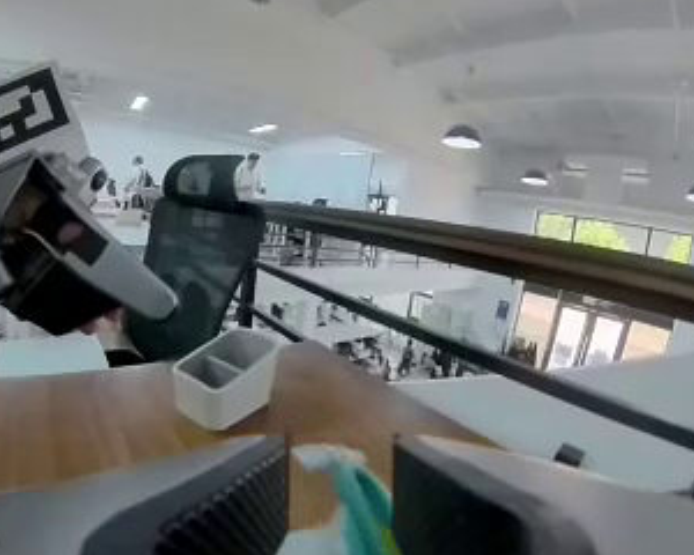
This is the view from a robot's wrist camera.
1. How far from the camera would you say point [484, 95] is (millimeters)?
5063
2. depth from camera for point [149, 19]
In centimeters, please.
304.7
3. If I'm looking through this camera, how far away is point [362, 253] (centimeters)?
635.1
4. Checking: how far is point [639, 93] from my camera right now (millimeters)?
3487
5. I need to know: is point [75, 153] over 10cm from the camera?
Yes
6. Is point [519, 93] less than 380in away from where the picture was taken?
Yes
